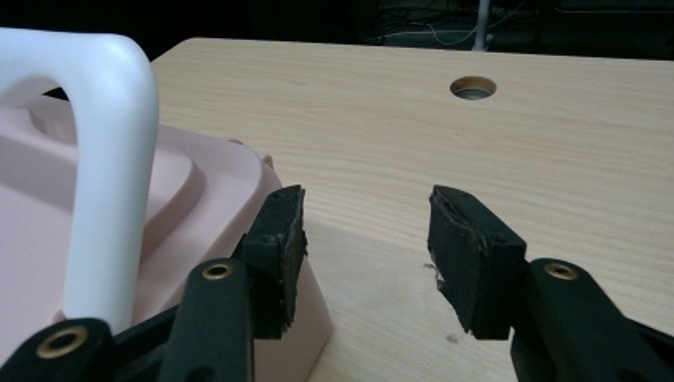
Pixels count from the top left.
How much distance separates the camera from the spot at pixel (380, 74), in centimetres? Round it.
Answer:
It's 44 centimetres away.
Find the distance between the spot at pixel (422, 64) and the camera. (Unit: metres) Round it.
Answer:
About 0.44 metres.
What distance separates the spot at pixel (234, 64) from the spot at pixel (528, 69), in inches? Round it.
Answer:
About 16 inches, straight-line.
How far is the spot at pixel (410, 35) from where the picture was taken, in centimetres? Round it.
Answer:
It's 180 centimetres away.
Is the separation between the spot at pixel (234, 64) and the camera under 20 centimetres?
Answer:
no
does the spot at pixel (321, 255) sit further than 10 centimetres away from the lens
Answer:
yes
